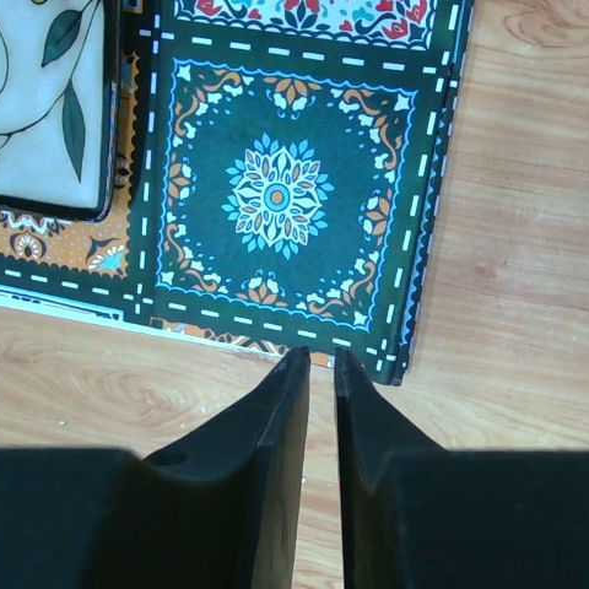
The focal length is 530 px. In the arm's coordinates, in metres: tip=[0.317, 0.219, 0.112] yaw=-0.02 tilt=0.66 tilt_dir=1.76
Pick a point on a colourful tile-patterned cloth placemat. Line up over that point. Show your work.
Colourful tile-patterned cloth placemat: pixel (254, 250)
Spot straight below the gripper: (360, 293)
Error right in the image ≈ -0.049 m
Error up in the image ≈ 0.016 m
Image right, in the arm's axes = (cos(yaw), sin(yaw)) = (cos(-0.02), sin(-0.02)) = (1.000, -0.020)
Image up, in the arm's axes = (-sin(yaw), cos(yaw)) = (0.020, 1.000)
Move = error right × image right + error up × image up = -0.049 × (1.000, -0.020) + 0.016 × (0.020, 1.000) = (-0.049, 0.017) m
New position = tip + move = (0.317, 0.219) + (-0.049, 0.017) = (0.268, 0.236) m
Distance to move = √((-0.049)² + 0.017²) = 0.052 m
Already lined up (within 0.02 m)? 0.052 ≥ 0.02, so no
